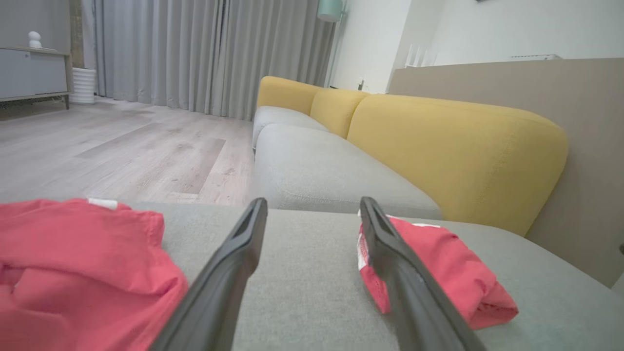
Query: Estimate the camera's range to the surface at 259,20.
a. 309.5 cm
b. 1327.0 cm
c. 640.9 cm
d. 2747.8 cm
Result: a.
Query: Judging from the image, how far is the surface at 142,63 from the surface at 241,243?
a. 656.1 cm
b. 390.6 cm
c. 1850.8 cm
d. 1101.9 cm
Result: b.
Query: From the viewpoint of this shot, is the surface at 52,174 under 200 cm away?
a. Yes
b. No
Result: a.
